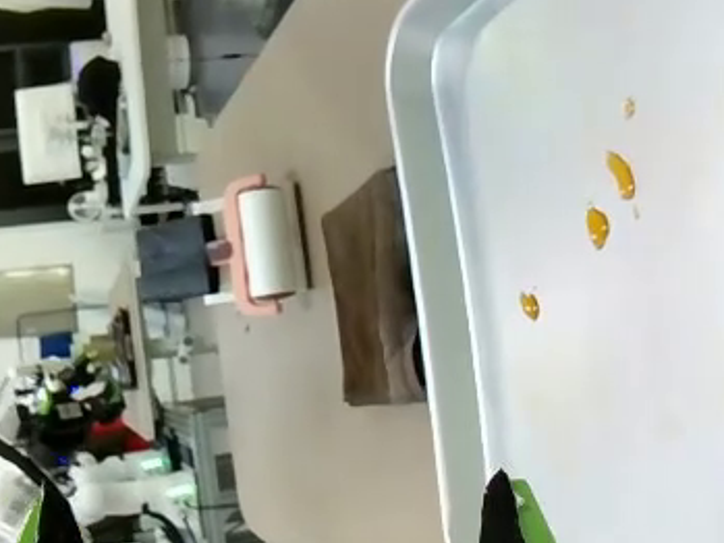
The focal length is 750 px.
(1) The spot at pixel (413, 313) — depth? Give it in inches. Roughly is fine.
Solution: 20 inches.
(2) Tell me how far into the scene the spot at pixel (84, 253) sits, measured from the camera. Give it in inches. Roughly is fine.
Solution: 204 inches.
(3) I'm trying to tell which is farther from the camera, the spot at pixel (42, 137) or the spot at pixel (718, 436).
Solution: The spot at pixel (42, 137).
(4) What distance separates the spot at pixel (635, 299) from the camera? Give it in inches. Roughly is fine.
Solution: 13 inches.
